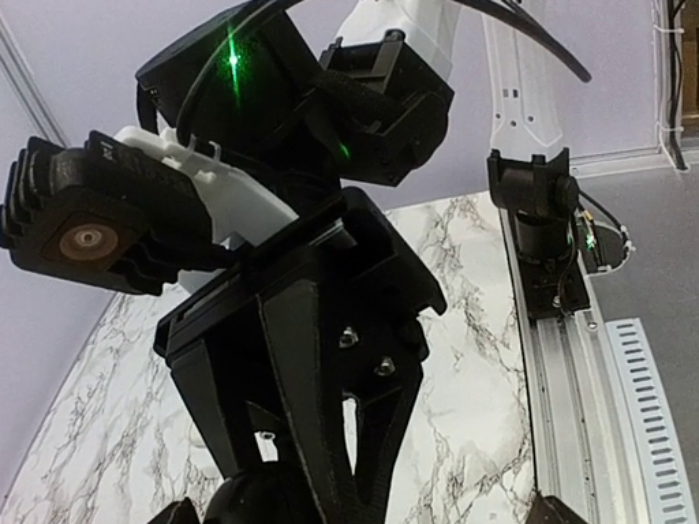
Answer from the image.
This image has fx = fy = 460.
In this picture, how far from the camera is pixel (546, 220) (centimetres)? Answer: 44.0 cm
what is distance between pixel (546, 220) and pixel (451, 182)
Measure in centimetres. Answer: 28.7 cm
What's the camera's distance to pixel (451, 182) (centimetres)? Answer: 71.3 cm
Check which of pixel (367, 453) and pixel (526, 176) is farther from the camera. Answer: Pixel (526, 176)
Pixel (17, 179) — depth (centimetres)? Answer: 8.9 cm
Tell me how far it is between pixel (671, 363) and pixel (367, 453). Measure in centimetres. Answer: 37.0 cm
